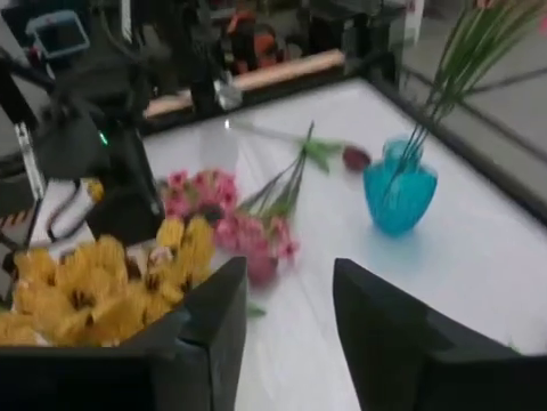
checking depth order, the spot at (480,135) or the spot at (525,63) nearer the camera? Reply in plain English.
In the comparison between the spot at (480,135) and the spot at (525,63), the closer to the camera is the spot at (480,135).
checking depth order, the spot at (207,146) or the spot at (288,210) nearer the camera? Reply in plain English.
In the comparison between the spot at (207,146) and the spot at (288,210), the closer to the camera is the spot at (288,210).
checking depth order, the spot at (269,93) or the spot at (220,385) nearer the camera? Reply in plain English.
In the comparison between the spot at (269,93) and the spot at (220,385), the closer to the camera is the spot at (220,385).
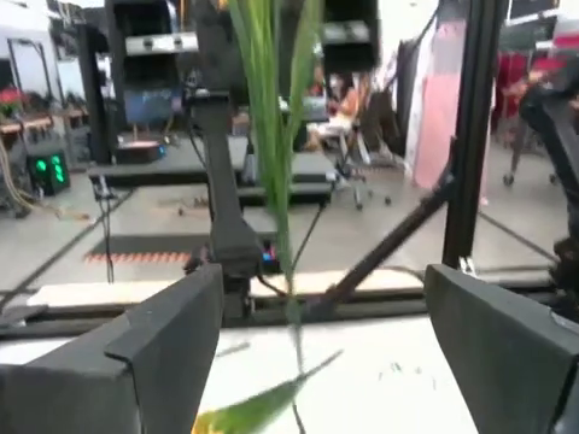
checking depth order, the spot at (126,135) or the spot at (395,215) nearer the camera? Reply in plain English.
In the comparison between the spot at (126,135) and the spot at (395,215), the closer to the camera is the spot at (126,135).
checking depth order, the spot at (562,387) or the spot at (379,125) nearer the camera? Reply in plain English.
In the comparison between the spot at (562,387) and the spot at (379,125), the closer to the camera is the spot at (562,387).
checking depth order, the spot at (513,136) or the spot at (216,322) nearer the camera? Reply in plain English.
In the comparison between the spot at (513,136) and the spot at (216,322), the closer to the camera is the spot at (216,322).
